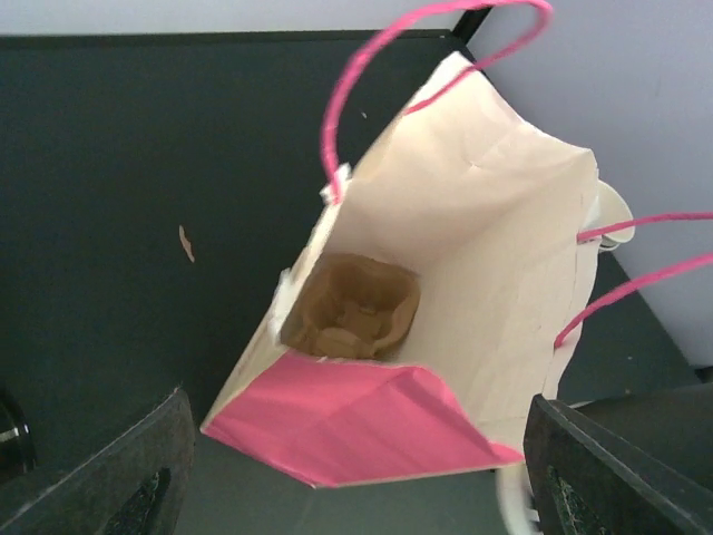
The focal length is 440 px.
What's the camera's distance to the surface at (458, 312) (m)? A rough figure will do. Number only.
0.35
How far into the scene is the surface at (648, 386), counting from the camera (m)? A rough figure will do. Number only.
0.60
Would you say the surface at (598, 430) sits under 0.13 m away from the camera? Answer yes or no.
yes
how far apart the surface at (458, 312) and the surface at (334, 60)
I need it in m. A rough figure will do. Number only.
0.46
I want to know how far the surface at (323, 26) is from the camera. I need it in m. A rough figure will do. Number only.
0.67
